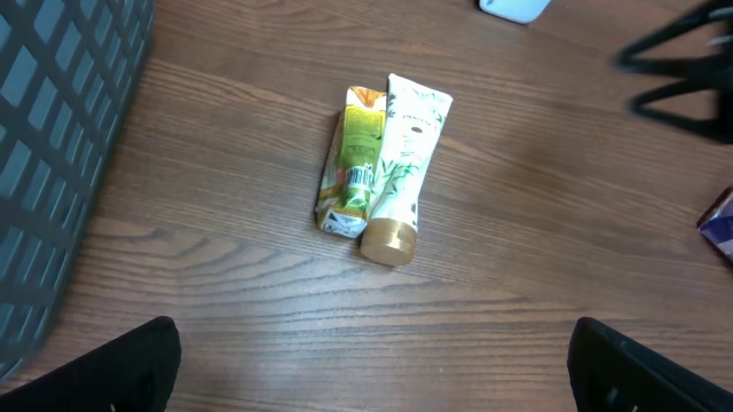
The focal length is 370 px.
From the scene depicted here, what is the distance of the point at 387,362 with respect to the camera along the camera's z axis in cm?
33.3

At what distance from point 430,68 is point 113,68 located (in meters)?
0.324

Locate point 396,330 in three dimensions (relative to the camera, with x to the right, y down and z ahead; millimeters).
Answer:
(27, 114, 343)

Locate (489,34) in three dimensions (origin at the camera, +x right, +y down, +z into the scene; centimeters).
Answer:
(16.2, -23.0, 49.4)

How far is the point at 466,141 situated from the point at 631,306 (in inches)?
10.58

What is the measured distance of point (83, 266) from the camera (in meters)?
0.293

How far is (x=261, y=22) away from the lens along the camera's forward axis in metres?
0.404

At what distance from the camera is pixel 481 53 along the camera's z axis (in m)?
0.479

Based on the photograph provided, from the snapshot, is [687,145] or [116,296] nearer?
[116,296]

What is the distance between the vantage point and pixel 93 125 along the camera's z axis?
0.245 meters

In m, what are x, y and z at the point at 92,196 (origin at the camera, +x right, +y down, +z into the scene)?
(-0.200, -0.008, 0.267)

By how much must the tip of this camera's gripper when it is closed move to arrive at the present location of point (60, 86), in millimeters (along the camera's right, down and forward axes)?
(-166, -99, 105)

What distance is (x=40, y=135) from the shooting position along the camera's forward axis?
191 millimetres

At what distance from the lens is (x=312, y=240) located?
34.7 centimetres

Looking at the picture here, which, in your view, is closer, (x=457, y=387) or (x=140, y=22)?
(x=140, y=22)

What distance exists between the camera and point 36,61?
0.177m

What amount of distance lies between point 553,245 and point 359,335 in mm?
245

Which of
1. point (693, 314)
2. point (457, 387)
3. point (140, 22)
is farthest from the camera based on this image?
point (693, 314)

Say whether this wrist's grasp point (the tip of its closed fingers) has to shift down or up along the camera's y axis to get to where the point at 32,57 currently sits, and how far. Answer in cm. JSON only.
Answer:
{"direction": "up", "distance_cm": 10.4}

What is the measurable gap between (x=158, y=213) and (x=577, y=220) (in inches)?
17.57

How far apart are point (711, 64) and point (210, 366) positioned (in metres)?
0.414

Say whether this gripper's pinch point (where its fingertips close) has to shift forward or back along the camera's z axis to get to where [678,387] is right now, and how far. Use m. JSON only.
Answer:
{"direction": "back", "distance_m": 0.034}

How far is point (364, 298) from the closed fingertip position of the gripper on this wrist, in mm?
254

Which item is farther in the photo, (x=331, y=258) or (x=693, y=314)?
(x=693, y=314)

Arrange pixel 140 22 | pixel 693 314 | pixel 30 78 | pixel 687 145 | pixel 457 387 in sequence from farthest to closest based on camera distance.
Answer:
pixel 687 145 → pixel 693 314 → pixel 457 387 → pixel 140 22 → pixel 30 78

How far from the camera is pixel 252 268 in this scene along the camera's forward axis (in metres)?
0.326

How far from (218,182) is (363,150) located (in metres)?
0.137
